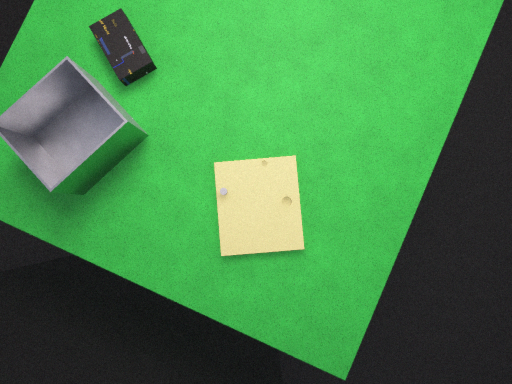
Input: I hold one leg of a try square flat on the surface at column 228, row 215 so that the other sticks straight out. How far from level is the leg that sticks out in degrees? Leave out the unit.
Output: 90
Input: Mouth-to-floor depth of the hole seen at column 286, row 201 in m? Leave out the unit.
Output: 0.007
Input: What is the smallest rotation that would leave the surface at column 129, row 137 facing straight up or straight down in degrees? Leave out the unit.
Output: 90
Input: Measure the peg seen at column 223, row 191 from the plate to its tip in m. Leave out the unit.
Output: 0.010
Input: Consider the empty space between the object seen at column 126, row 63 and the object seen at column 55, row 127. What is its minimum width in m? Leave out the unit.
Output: 0.036
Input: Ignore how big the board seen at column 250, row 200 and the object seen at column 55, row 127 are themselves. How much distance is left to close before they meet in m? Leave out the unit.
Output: 0.154
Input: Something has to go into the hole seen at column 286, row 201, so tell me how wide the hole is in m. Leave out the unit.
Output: 0.021
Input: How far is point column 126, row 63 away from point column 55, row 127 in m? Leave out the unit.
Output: 0.207
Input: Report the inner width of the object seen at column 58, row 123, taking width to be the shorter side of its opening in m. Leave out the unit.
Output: 0.159
